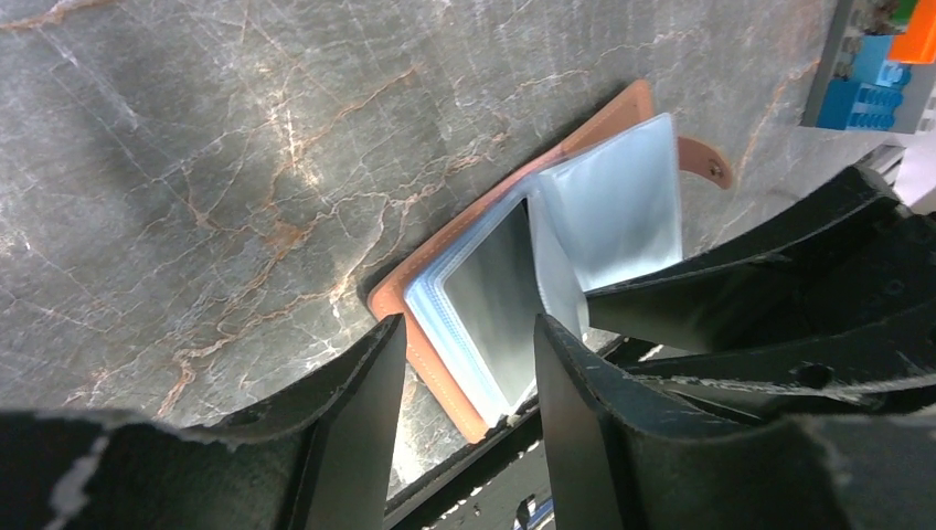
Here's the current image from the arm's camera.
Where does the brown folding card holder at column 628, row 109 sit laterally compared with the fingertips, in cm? 7.3 centimeters right
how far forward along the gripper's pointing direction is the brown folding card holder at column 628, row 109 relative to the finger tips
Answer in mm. 114 millimeters
